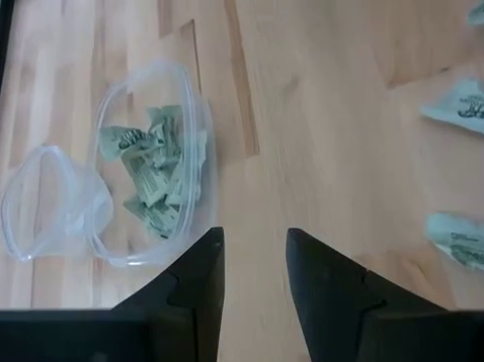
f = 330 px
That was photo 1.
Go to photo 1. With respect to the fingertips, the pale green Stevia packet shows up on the right side of the frame.
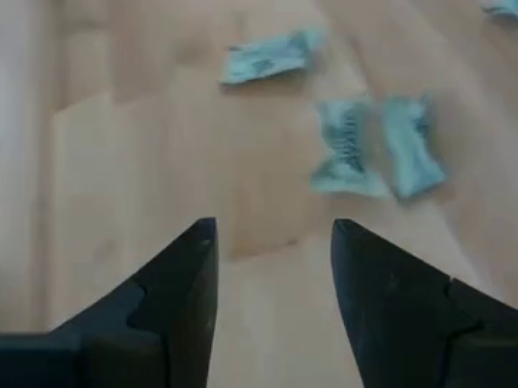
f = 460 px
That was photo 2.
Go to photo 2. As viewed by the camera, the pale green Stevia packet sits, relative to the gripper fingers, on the right.
